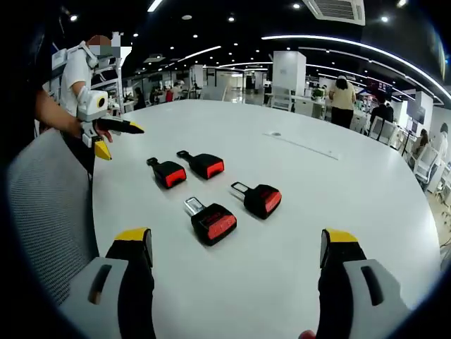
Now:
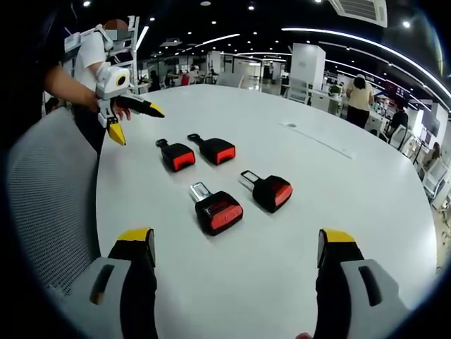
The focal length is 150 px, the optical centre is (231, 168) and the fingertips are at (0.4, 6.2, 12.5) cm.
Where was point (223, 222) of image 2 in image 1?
[219, 232]
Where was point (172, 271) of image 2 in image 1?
[171, 280]
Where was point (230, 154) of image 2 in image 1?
[219, 168]
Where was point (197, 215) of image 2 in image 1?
[194, 227]
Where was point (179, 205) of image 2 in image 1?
[175, 220]
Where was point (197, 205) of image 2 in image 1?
[193, 219]
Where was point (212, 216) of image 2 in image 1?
[208, 227]
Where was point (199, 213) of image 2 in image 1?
[196, 226]
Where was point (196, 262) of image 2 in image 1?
[196, 271]
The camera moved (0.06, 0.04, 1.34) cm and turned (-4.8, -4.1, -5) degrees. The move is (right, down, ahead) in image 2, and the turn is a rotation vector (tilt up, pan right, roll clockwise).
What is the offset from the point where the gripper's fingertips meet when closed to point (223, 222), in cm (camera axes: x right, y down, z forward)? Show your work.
In image 1: (219, 232)
Lens distortion: small
Without the rotation = (219, 232) rotated by (4.8, 4.1, 5) degrees = (225, 217)
Disparity in y = 217 - 222 = -5 px, too small to triangulate
Estimated depth: about 17.6 cm
Right of the camera: about -1.0 cm
Down from the camera: about 6.6 cm
From the fingertips = (right, down, depth) - fingertips = (-1.0, 6.6, 17.6) - (0.4, 6.2, 12.5) = (-1.4, 0.4, 5.1) cm
If I closed now, would that point be between the fingertips? no
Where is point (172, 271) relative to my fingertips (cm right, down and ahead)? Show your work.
In image 1: (171, 280)
Lens distortion: too large to triangulate
Estimated depth: about 13.4 cm
Right of the camera: about -6.8 cm
Down from the camera: about 11.9 cm
From the fingertips = (right, down, depth) - fingertips = (-6.8, 11.9, 13.4) - (0.4, 6.2, 12.5) = (-7.2, 5.7, 0.9) cm
If I closed now, would that point be between the fingertips? no
